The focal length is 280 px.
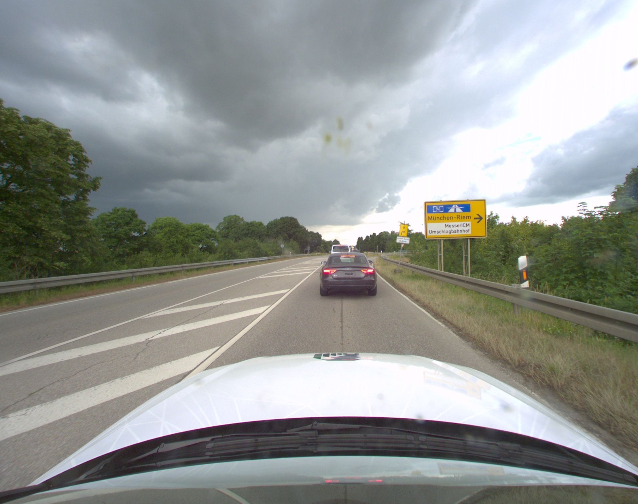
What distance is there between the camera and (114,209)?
146 feet

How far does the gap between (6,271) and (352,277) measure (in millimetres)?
11703

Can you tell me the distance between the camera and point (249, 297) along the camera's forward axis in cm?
917

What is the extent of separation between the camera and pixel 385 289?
1019cm

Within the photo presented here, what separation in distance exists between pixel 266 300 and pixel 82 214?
1223 centimetres

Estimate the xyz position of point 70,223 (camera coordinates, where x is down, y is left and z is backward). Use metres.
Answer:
(-1.38, 12.28, -14.51)

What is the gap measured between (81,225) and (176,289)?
23.9 feet

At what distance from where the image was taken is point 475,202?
10661 millimetres

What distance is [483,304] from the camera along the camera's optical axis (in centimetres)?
591

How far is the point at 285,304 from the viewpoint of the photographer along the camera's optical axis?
308 inches

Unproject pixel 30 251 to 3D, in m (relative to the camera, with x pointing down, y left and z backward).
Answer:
(-0.03, 11.95, -12.27)

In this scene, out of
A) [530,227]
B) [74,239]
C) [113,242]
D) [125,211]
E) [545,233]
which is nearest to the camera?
[74,239]

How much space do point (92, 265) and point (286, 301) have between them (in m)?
15.3

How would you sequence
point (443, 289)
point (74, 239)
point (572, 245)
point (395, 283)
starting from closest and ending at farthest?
point (572, 245), point (443, 289), point (395, 283), point (74, 239)

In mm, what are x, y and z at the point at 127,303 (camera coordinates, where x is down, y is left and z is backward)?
(1491, 5568, -8528)

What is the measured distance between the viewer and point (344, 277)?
8.12m

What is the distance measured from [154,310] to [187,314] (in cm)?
132

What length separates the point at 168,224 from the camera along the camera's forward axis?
54553 mm

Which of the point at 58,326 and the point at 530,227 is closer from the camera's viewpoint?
the point at 58,326

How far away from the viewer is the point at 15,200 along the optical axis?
13.4m

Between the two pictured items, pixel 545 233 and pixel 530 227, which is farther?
pixel 530 227

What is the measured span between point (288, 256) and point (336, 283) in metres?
43.9

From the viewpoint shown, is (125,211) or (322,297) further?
(125,211)
